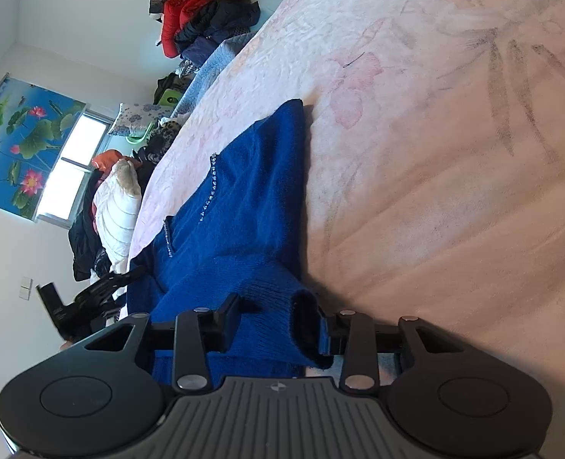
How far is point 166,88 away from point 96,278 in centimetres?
192.5

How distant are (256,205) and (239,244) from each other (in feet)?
0.11

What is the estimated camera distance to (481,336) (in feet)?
0.26

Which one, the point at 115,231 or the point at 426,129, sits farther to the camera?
the point at 115,231

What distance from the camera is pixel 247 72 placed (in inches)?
15.58

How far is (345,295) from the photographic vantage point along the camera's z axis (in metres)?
0.14

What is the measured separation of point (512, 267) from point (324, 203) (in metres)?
0.11

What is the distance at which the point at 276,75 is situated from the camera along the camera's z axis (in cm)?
29.6

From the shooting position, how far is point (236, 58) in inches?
19.66

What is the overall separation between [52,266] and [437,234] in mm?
2446

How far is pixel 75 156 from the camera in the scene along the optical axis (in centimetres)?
195.0

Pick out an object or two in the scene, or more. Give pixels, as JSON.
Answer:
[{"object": "ribbed cuff", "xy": [307, 320]}]

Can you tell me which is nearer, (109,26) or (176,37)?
(176,37)

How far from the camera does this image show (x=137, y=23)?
1723 millimetres

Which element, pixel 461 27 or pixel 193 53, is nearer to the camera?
pixel 461 27

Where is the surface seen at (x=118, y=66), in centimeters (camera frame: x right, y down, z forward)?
(-164.3, -165.1, 217.1)

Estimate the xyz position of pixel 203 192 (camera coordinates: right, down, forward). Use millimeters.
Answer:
(-103, -49, 362)

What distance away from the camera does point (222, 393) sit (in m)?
0.05
